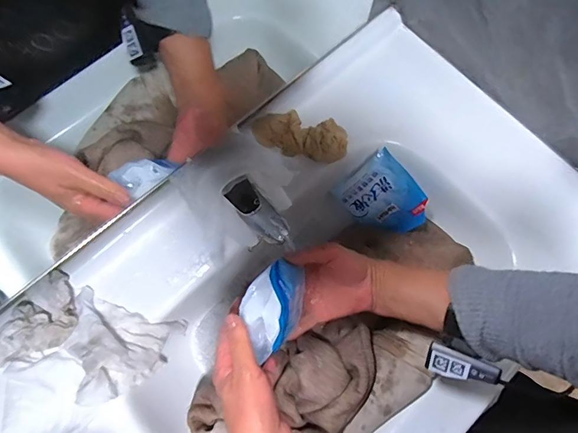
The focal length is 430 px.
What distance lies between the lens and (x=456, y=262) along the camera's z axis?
0.573 m

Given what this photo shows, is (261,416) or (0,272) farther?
(0,272)

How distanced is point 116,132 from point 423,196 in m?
0.435

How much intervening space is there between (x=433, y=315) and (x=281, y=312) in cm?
15.6

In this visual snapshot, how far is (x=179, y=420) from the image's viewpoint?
54.4 cm

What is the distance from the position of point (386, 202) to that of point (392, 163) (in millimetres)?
64

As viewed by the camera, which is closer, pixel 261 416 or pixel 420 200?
pixel 261 416

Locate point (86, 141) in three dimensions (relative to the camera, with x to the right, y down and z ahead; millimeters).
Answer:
(-288, -107, 611)

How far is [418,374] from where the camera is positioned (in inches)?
20.07

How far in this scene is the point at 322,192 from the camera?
2.134 feet

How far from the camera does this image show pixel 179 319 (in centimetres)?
58.5

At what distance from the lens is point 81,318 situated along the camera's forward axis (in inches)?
20.00

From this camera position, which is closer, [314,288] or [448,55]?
[314,288]

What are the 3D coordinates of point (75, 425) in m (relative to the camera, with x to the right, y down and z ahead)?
(-0.242, 0.237, 0.487)

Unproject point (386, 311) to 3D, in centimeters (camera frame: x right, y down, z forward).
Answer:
(11.1, 10.9, 48.8)

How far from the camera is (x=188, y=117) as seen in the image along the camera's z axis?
547mm

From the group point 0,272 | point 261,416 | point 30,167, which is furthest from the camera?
point 0,272

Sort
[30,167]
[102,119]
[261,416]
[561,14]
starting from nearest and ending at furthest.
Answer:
1. [261,416]
2. [30,167]
3. [561,14]
4. [102,119]

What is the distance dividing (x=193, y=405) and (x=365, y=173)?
0.392 meters

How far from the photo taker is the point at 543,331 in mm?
372

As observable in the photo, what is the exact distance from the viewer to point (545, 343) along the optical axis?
37.2 centimetres

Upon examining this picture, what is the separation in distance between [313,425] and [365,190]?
1.052 ft
